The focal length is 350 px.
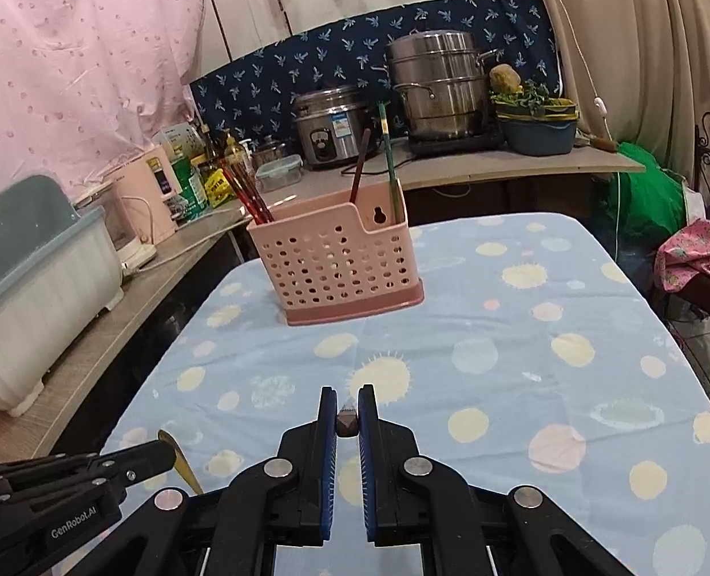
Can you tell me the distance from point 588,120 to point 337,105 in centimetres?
87.5

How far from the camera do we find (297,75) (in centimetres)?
117.3

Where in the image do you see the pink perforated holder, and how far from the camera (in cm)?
[340, 270], 41.8 cm

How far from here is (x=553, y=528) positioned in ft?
0.160

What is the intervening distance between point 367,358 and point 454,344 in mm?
94

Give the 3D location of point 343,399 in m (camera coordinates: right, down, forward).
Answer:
(-0.011, 0.108, 0.334)

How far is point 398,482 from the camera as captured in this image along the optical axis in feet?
0.237

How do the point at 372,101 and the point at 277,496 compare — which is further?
the point at 372,101

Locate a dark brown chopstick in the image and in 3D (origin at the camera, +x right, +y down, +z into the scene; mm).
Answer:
[346,422], at (-3, 44, 112)

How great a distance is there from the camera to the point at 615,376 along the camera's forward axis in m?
0.255

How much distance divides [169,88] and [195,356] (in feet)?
3.839

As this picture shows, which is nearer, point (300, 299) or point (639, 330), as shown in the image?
point (639, 330)

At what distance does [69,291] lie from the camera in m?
0.435

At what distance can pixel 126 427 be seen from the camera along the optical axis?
36.9 centimetres

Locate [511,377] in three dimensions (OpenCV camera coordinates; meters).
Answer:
(0.144, 0.080, 0.297)

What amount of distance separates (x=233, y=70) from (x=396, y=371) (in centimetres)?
137.7

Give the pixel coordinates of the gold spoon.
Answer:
(182, 462)

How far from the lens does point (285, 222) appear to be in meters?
0.391

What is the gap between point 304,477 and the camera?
73 millimetres

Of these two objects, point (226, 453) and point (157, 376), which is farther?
point (157, 376)
